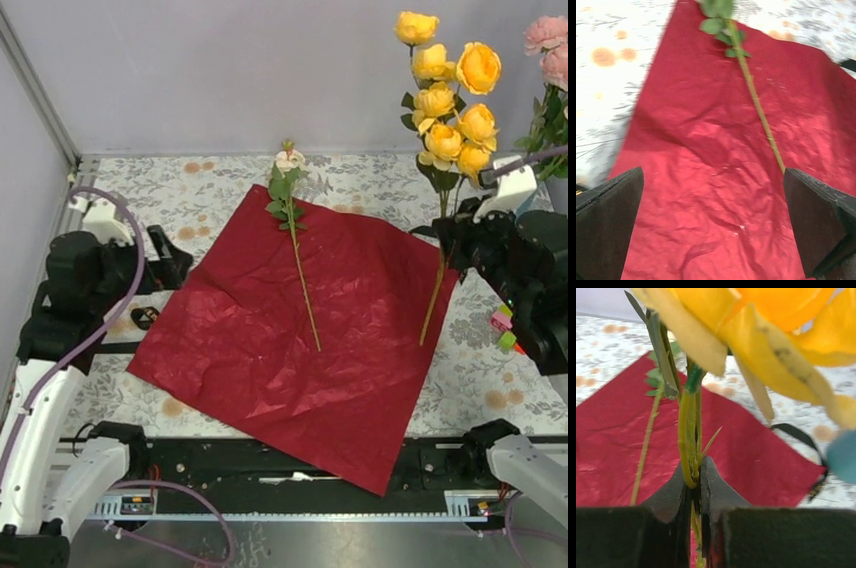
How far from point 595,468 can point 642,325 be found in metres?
0.442

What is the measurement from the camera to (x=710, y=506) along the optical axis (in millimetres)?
78

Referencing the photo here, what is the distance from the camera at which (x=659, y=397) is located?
1.936 ft

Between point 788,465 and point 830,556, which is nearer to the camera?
point 830,556

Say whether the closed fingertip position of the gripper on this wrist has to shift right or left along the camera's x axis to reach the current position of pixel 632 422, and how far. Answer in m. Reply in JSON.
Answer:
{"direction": "left", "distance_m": 0.181}

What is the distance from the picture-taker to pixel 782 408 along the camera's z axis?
57.3 centimetres

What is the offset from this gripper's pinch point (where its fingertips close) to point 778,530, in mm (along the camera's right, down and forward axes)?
(20, -7, -116)

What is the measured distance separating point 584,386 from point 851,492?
0.648m

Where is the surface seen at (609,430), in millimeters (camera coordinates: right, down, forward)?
(-243, 6, 559)

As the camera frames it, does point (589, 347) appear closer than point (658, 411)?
No

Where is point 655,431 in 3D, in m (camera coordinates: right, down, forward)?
(-0.136, 0.007, 0.552)

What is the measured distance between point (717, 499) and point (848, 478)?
45.8 cm

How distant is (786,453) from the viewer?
517 millimetres

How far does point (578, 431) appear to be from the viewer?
0.559 metres

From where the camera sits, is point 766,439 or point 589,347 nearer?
point 766,439

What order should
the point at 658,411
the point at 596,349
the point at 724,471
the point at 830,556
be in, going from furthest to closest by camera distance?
the point at 596,349
the point at 658,411
the point at 724,471
the point at 830,556

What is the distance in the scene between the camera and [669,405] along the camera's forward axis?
1.926 ft

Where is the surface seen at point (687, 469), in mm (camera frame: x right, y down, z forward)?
(-13, 18, 110)

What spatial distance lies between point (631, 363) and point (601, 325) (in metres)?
0.197

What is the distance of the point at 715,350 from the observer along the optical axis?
0.269 ft

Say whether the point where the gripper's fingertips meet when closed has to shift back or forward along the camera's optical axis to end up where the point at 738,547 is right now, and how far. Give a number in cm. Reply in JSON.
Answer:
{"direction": "back", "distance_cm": 11.8}

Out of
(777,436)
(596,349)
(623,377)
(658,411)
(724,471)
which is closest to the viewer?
(724,471)

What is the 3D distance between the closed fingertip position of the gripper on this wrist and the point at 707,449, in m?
0.353

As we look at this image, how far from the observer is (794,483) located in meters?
0.488

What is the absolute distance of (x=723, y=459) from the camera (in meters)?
0.502

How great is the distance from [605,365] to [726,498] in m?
0.676

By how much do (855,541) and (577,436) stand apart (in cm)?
61.7
